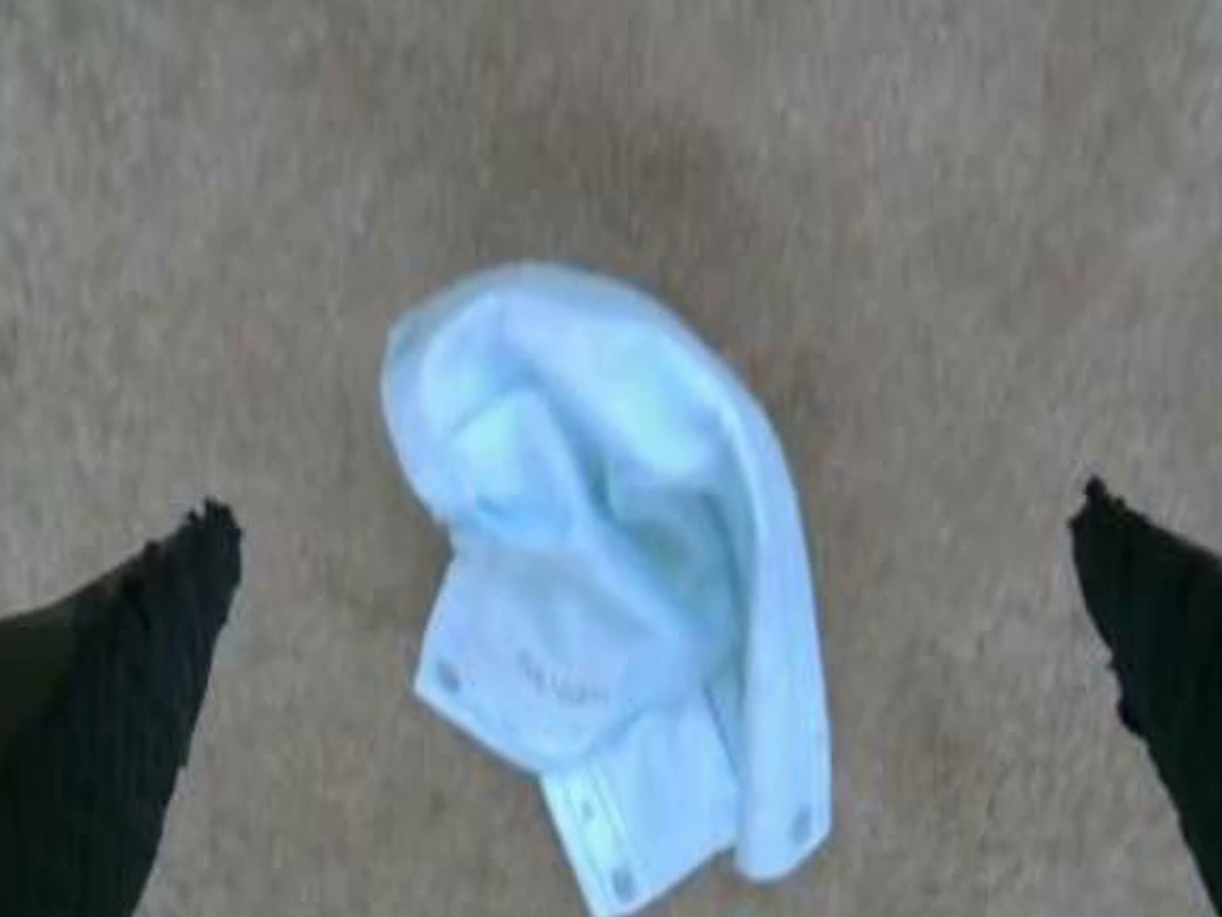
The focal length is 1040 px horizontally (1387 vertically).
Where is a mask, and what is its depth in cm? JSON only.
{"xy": [620, 612], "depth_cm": 22.2}
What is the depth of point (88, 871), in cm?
8.8
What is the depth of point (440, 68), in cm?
24.2
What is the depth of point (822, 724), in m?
0.223
